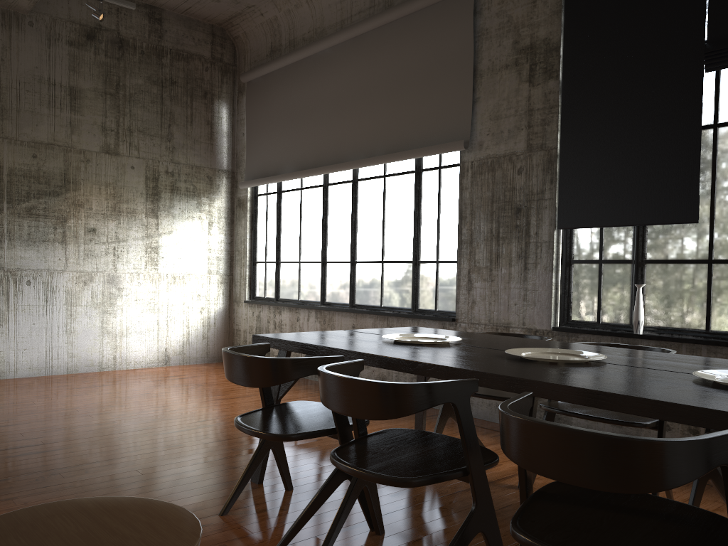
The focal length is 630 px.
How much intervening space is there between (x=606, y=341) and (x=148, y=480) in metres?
3.80

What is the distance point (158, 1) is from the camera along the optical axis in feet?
29.5

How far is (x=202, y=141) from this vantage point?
970cm

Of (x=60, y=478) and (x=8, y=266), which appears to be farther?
(x=8, y=266)

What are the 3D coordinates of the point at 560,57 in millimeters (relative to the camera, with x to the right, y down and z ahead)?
(1782, -2140, 5712)

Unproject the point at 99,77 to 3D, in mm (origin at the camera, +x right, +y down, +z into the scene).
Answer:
(-3629, -2961, 8658)

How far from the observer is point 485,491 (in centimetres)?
275

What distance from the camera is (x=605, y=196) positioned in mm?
5398

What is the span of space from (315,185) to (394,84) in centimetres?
194

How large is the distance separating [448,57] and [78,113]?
5080mm

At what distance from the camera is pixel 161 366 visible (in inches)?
370

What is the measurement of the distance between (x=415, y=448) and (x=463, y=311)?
3643 millimetres

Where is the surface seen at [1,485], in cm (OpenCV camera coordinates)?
(-235, 125, 409)

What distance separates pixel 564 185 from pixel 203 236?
19.4 ft

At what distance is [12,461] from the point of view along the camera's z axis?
4611 mm

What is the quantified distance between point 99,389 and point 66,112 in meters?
3.76

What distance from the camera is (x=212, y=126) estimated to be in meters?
9.80

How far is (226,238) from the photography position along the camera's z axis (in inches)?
395

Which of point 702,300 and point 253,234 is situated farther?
point 253,234

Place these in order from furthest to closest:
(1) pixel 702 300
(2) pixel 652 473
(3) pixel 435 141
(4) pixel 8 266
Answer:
(4) pixel 8 266, (3) pixel 435 141, (1) pixel 702 300, (2) pixel 652 473

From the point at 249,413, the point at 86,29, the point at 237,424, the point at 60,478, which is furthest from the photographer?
the point at 86,29

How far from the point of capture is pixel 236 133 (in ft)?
33.0

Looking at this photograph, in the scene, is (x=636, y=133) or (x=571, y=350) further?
(x=636, y=133)
